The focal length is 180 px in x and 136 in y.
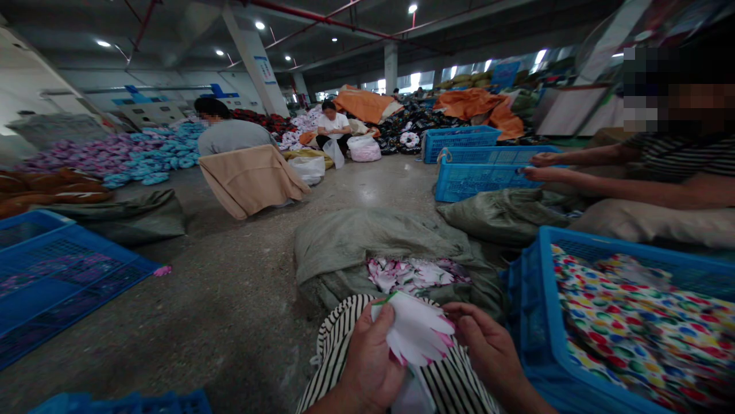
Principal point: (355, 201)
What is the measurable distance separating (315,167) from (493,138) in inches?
74.13

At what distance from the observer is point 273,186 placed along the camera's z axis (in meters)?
1.30

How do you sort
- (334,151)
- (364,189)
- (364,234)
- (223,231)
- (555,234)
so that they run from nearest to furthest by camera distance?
1. (555,234)
2. (364,234)
3. (223,231)
4. (364,189)
5. (334,151)

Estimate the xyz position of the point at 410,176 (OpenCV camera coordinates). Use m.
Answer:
(0.604, -0.358, 1.927)

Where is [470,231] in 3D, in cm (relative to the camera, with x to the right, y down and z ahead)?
(63.5, 21.8, 96.7)

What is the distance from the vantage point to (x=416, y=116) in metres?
2.63

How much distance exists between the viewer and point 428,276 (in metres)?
0.69

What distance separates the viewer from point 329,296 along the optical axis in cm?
64.6

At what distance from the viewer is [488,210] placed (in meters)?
0.86

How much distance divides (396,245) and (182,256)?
4.428 ft

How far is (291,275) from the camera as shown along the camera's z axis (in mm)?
908

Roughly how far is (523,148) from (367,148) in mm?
1550

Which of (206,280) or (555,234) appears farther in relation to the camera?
(206,280)

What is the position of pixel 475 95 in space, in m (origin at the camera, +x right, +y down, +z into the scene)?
(1.844, -2.145, 2.679)

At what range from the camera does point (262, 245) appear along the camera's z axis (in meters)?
1.16

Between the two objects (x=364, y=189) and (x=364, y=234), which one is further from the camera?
(x=364, y=189)

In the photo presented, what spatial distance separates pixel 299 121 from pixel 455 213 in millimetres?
4090

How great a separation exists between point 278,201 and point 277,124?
3400 mm

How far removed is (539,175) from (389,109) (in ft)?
9.66

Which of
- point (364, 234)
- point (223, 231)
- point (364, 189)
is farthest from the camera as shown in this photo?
point (364, 189)

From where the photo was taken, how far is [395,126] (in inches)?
111.67

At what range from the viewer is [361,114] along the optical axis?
3105 mm

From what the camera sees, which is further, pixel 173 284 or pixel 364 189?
pixel 364 189
